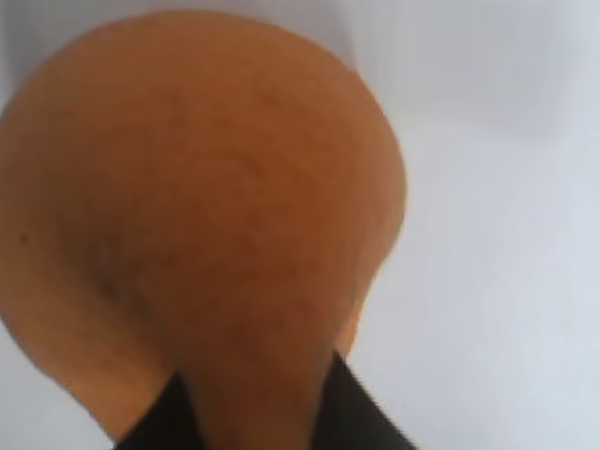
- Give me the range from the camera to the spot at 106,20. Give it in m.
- Around 0.146 m.
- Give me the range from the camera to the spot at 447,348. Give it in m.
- Around 0.176 m.
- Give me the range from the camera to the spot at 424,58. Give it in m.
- Around 0.145 m.
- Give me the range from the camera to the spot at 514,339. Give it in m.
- Around 0.173 m.
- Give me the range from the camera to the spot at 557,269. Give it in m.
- Around 0.164 m.
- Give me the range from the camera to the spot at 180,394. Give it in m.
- Around 0.093 m.
